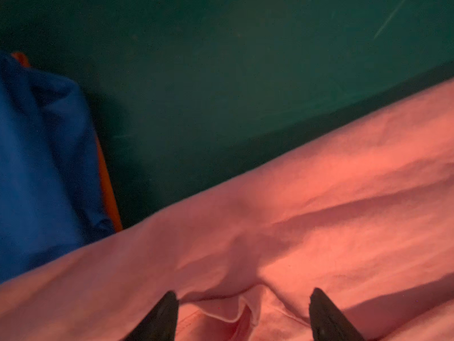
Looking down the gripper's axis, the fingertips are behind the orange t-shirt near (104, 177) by 51 millimetres.
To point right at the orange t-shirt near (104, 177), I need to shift 90 millimetres to the left and 33 millimetres up.
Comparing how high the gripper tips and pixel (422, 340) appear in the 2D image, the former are higher.
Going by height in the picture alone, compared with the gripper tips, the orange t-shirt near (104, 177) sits higher.
